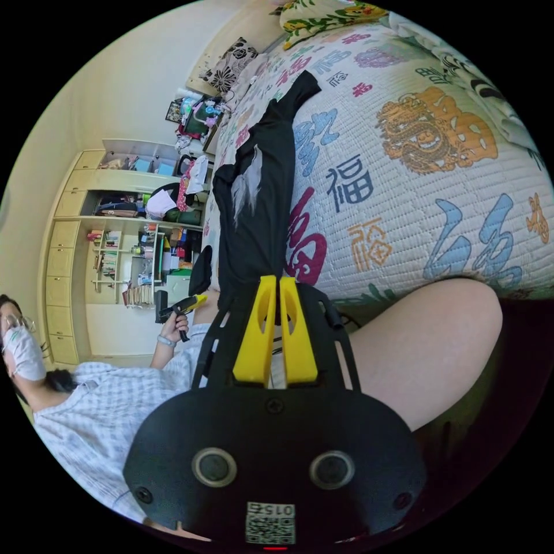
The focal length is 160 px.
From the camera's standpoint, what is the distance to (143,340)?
2233 millimetres

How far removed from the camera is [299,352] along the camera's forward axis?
0.222 ft

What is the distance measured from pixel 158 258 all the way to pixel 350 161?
2.843 m

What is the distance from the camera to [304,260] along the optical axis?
0.313 m

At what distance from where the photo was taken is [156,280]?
2.082 meters

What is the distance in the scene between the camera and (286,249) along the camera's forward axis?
0.344 meters

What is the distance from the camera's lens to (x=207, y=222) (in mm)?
939

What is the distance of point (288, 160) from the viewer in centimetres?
32.4

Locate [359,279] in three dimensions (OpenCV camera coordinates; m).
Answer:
(0.129, -0.006, 0.247)

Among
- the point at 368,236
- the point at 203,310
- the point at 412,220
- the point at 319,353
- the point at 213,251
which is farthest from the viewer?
the point at 213,251

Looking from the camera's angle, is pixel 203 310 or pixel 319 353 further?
pixel 203 310

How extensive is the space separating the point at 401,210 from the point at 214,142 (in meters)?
2.312

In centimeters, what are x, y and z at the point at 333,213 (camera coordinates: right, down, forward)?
(9.0, -11.7, 25.1)

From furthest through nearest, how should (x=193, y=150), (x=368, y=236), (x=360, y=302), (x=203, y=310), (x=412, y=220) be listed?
1. (x=193, y=150)
2. (x=203, y=310)
3. (x=360, y=302)
4. (x=368, y=236)
5. (x=412, y=220)

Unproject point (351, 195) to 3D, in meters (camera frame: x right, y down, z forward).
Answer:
(0.113, -0.136, 0.221)

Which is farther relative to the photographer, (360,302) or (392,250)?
(360,302)

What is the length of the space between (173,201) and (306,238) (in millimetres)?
2061

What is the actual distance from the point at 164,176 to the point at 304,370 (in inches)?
129.78

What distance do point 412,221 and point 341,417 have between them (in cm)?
21.6

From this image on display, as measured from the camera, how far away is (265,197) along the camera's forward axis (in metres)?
0.385

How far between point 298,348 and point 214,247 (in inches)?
31.17

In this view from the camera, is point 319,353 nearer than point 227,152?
Yes

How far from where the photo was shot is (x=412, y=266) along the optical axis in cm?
16.6
